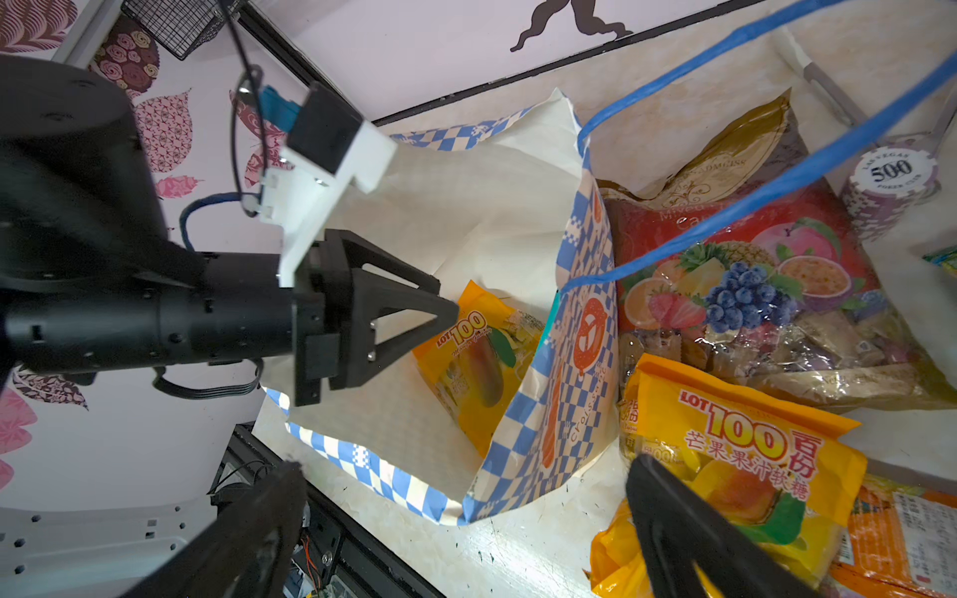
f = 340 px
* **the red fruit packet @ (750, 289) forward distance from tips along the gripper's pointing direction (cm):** 17.0
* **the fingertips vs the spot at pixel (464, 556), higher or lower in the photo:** higher
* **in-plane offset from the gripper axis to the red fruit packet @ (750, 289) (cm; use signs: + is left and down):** [-22.9, 3.6]
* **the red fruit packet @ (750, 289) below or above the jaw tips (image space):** above
